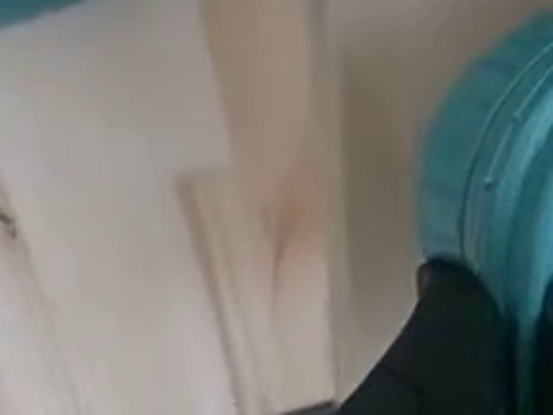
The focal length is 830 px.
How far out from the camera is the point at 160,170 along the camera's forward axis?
0.29 metres

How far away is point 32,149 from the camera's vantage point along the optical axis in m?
0.28

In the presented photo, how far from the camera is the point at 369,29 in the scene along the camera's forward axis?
0.13 metres

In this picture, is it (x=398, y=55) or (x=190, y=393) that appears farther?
(x=190, y=393)

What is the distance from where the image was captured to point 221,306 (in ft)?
1.03

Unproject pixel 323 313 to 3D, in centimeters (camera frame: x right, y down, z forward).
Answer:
(2.0, 4.1, 32.7)

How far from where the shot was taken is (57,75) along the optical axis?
273 mm

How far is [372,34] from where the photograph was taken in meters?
0.13

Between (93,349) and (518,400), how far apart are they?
0.762 ft

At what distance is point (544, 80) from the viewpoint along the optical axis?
101 millimetres

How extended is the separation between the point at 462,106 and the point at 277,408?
243 millimetres

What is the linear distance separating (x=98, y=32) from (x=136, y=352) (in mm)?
112

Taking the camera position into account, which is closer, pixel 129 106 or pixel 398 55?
pixel 398 55

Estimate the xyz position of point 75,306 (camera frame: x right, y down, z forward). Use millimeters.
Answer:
(-65, 32, 296)

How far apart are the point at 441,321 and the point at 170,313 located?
23.0 centimetres

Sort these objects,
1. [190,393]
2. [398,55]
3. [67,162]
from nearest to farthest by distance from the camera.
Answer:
1. [398,55]
2. [67,162]
3. [190,393]

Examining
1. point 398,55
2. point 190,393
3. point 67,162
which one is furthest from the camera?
point 190,393

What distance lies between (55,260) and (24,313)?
20 mm

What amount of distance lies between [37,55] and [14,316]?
8.5 cm

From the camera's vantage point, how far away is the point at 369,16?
133mm

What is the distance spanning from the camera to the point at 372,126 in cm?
13.9

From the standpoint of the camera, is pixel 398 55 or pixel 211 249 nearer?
pixel 398 55

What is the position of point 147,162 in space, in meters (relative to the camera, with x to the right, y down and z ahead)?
(-0.041, -0.015, 0.290)
